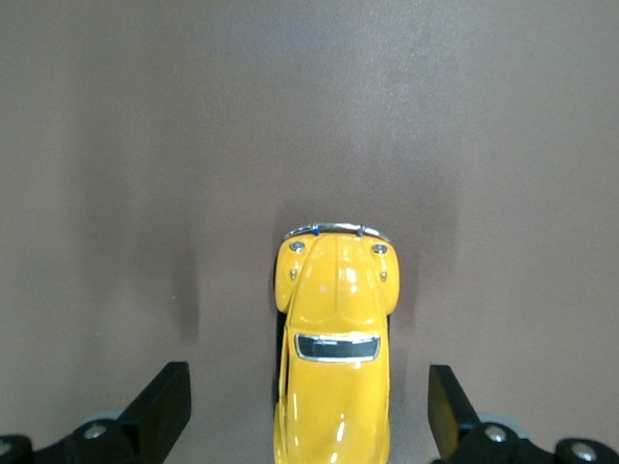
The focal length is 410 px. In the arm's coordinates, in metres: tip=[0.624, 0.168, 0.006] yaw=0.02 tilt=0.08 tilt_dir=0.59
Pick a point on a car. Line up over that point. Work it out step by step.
Car: at (334, 361)
Where the gripper would land: (313, 373)
Error right in the image ≈ 0.007 m
Error up in the image ≈ 0.016 m
Image right, in the arm's axes = (cos(yaw), sin(yaw)) = (cos(0.02), sin(0.02)) = (1.000, 0.020)
Image up, in the arm's axes = (-sin(yaw), cos(yaw)) = (-0.020, 1.000)
Move = error right × image right + error up × image up = 0.007 × (1.000, 0.020) + 0.016 × (-0.020, 1.000) = (0.007, 0.016) m
New position = tip + move = (0.624, 0.168) + (0.007, 0.016) = (0.631, 0.184) m
Length of the move = √(0.007² + 0.016²) = 0.017 m
Lined up already (within 0.02 m)? 0.017 < 0.02, so yes
